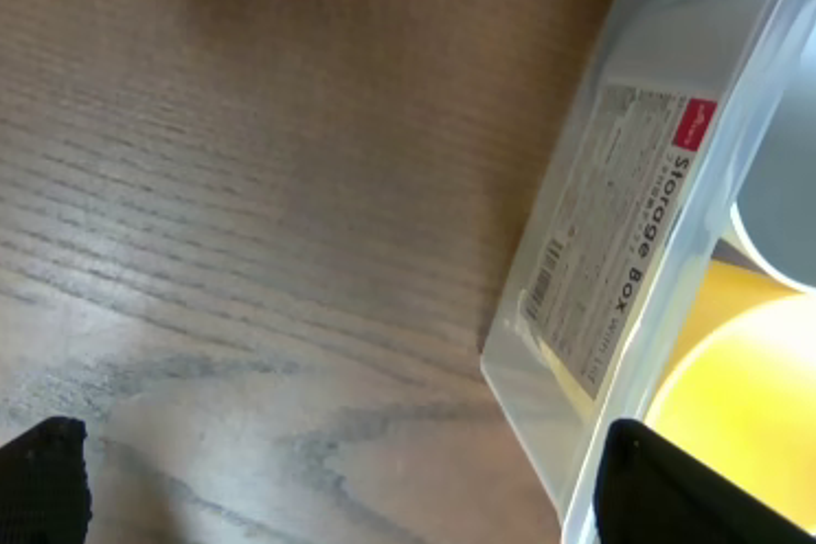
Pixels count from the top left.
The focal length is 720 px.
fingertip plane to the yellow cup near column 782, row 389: 8.9 centimeters.
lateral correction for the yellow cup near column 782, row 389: Right.
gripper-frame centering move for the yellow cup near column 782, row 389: Right: 13.0 centimeters; down: 6.5 centimeters.
